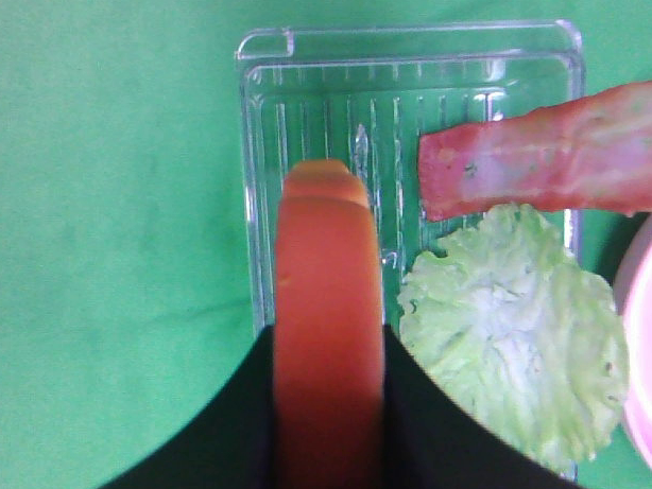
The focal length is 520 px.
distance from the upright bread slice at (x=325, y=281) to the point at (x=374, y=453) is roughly 28 millimeters
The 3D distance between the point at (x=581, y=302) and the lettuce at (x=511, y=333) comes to 47 millimeters.
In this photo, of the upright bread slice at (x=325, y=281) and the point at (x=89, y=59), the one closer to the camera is the upright bread slice at (x=325, y=281).
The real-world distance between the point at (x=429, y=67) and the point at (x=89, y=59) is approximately 150 millimeters.
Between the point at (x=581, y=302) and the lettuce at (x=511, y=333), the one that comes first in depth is the point at (x=581, y=302).
